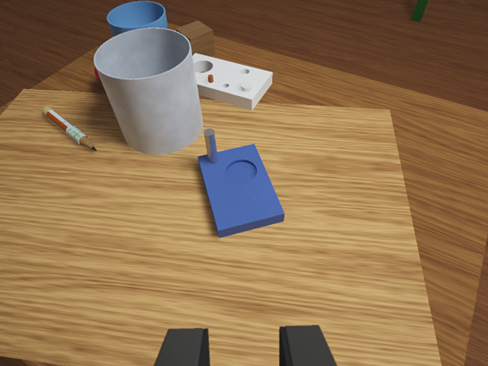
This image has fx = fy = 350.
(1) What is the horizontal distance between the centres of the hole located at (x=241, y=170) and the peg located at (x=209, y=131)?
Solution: ~4.1 cm
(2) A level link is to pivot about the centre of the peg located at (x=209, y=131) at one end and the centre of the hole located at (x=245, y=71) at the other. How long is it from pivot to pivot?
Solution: ~19.6 cm
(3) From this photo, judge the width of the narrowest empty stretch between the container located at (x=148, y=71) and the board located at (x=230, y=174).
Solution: ~4.0 cm
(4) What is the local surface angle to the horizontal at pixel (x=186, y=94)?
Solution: ~90°
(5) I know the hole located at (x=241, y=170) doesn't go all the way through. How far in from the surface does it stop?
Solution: ~0.5 cm
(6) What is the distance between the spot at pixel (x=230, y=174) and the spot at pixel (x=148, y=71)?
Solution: ~20.8 cm
